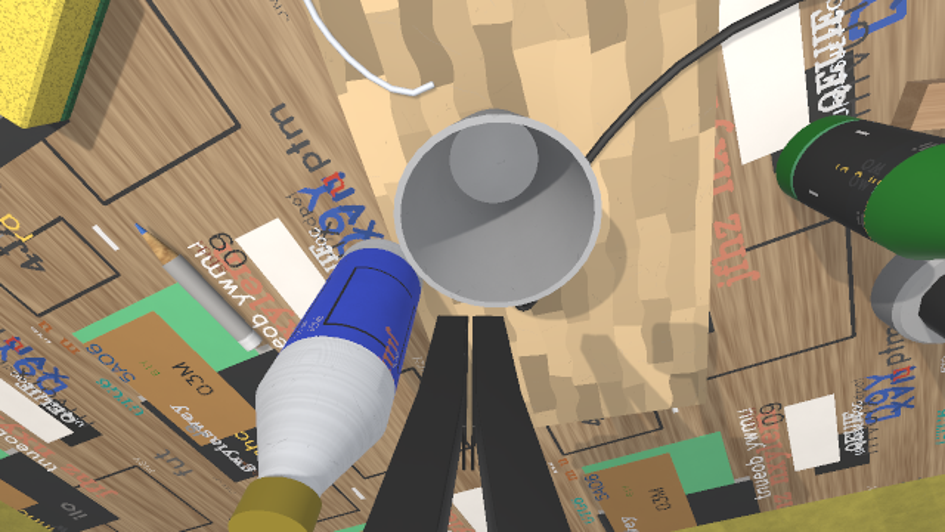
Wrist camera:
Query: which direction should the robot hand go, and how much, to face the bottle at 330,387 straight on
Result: 6.3 cm to the left, 6.7 cm down
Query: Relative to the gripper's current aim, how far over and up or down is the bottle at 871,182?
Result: 19.5 cm to the right, 0.6 cm up
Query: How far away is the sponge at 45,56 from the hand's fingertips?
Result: 28.7 cm
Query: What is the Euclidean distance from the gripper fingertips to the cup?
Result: 17.2 cm
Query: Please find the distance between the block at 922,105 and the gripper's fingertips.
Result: 30.6 cm
